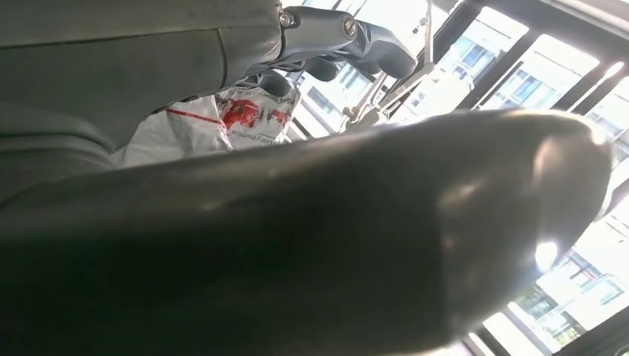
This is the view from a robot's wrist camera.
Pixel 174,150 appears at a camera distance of 340 millimetres.
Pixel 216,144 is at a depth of 351 millimetres.
